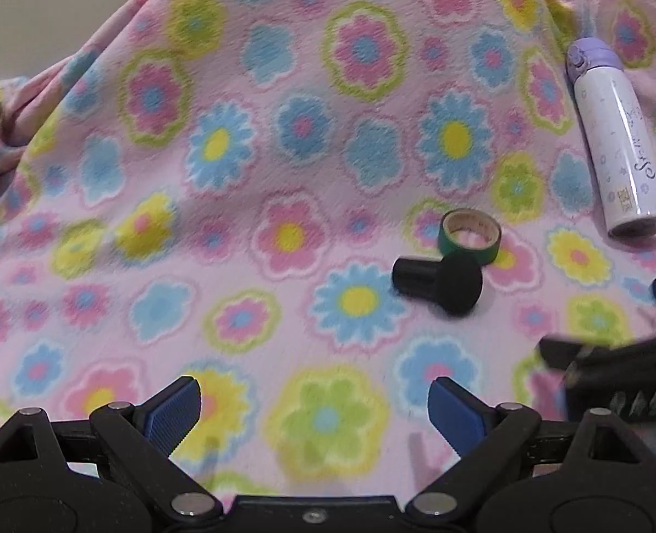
* **depth of pixel (566, 260):** 274 millimeters
* **can see the floral blanket:** Y
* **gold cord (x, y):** No gold cord in this image
* **measured depth of pixel (54, 236):** 298 millimeters
